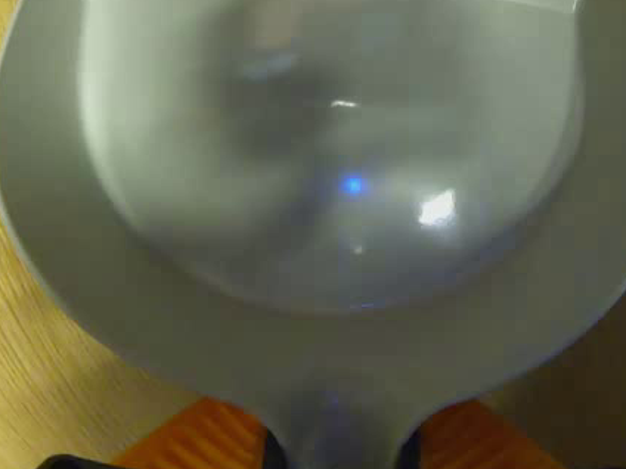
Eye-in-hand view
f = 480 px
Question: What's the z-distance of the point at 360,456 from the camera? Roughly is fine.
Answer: The point at 360,456 lies at roughly 98 millimetres from the camera.

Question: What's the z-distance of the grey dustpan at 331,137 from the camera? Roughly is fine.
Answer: The grey dustpan at 331,137 lies at roughly 138 millimetres from the camera.

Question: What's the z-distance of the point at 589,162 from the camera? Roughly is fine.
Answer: The point at 589,162 lies at roughly 130 millimetres from the camera.

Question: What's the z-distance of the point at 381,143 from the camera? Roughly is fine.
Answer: The point at 381,143 lies at roughly 138 millimetres from the camera.

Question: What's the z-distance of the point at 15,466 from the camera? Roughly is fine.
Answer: The point at 15,466 lies at roughly 149 millimetres from the camera.

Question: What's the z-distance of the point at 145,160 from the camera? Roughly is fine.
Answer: The point at 145,160 lies at roughly 139 millimetres from the camera.

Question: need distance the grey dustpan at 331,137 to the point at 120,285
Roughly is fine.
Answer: distance from the grey dustpan at 331,137 to the point at 120,285 is roughly 78 millimetres

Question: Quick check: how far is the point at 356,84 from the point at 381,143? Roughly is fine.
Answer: The 3D distance between the point at 356,84 and the point at 381,143 comes to 22 millimetres.

